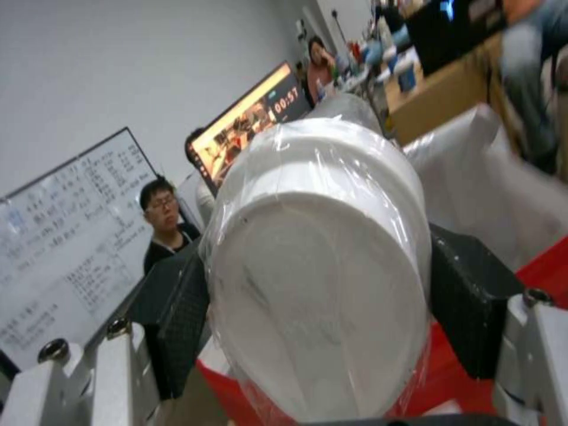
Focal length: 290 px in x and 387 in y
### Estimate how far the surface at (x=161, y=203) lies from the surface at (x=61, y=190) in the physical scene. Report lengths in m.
1.123m

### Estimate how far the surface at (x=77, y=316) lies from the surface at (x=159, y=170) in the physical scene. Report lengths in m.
1.218m

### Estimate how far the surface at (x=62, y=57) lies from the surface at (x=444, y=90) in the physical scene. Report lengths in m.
2.883m

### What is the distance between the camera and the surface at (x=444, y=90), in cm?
130.8cm

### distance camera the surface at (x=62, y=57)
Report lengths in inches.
94.2in

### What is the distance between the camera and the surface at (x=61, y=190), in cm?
214.0cm

